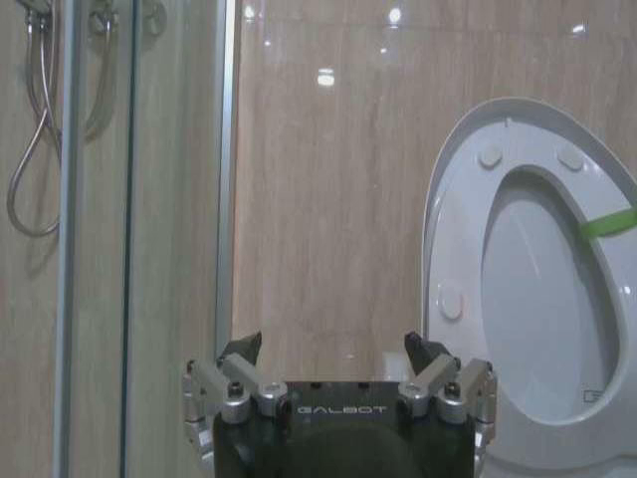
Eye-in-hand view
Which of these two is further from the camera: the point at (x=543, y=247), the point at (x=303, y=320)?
The point at (x=303, y=320).
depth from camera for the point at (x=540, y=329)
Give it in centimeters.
53.8 centimetres.
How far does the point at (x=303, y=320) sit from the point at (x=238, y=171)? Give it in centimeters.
32.9 centimetres.
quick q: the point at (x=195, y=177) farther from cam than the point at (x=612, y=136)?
Nope.
